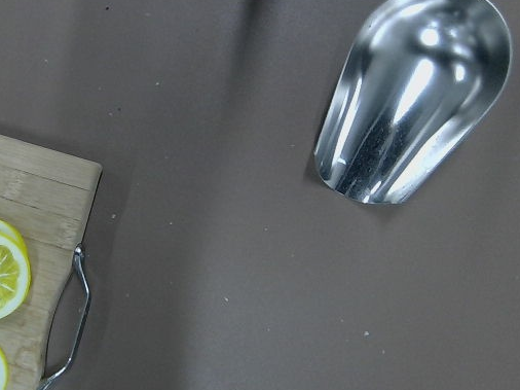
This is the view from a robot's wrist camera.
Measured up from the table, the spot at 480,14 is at 4.8 cm.
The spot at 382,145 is 2.3 cm above the table.
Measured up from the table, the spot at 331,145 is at 1.9 cm.
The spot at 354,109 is 2.4 cm above the table.
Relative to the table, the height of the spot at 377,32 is 3.6 cm.
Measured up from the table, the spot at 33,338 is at 1.6 cm.
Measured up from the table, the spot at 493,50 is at 4.5 cm.
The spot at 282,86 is 0.0 cm above the table.
